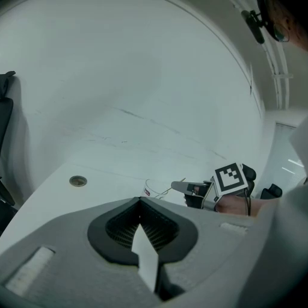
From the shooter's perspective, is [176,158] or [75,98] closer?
[75,98]

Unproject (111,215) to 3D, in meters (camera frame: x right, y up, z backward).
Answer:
(-0.034, -0.051, -0.061)

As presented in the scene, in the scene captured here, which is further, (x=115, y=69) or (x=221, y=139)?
(x=221, y=139)

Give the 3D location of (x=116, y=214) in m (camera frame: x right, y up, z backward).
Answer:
(-0.030, -0.052, -0.063)

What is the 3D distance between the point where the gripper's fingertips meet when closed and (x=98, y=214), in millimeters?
65

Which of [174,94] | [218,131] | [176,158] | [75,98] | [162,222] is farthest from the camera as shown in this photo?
[218,131]

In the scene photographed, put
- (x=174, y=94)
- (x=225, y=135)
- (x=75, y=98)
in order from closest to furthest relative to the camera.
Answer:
(x=75, y=98)
(x=174, y=94)
(x=225, y=135)

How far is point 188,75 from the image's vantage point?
0.414 meters

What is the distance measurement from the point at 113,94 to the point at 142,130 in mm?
209

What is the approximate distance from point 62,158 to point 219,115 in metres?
1.018

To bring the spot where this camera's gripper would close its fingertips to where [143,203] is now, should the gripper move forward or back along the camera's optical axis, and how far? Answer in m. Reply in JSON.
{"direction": "back", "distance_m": 0.018}

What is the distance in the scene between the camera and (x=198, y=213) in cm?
7.0

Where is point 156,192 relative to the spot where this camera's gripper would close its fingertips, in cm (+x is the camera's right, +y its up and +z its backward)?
(1.6, -6.7, -16.2)

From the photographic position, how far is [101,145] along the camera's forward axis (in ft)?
1.193

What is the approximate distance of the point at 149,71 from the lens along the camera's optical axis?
0.339m

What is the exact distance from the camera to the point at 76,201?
0.634 ft

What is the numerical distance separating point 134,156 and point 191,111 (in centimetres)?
41.3

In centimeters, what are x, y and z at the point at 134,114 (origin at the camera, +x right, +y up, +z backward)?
(-8.5, 17.8, -38.0)

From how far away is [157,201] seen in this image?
0.312 ft

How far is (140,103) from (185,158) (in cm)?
41.3

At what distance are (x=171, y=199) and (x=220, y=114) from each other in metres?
0.695

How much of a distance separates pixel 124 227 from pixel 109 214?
0.081 feet

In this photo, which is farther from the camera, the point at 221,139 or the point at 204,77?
the point at 221,139

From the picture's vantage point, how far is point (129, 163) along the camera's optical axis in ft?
1.450

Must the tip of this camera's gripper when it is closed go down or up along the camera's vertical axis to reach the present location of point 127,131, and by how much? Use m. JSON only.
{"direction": "up", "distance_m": 0.153}

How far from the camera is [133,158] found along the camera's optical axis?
1.442ft

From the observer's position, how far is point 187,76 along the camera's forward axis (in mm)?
413
